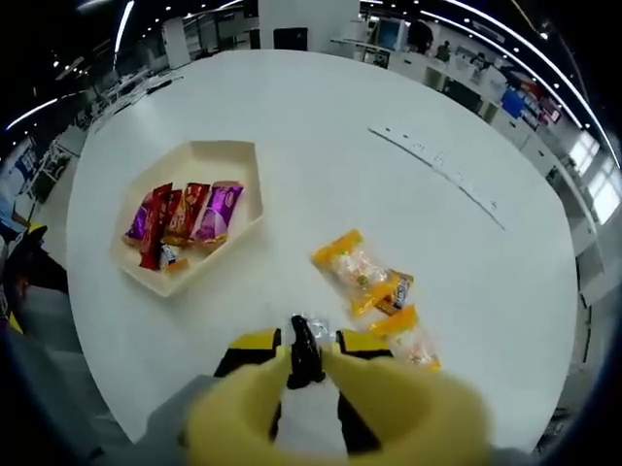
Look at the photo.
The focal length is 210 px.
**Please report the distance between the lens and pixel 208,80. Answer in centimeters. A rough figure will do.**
51 centimeters

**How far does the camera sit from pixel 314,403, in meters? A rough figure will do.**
0.12 meters

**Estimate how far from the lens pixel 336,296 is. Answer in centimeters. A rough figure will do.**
17 centimeters

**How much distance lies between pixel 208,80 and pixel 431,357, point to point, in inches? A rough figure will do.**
35 inches

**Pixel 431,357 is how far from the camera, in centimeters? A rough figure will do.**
12 centimeters

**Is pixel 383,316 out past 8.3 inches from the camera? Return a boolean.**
false

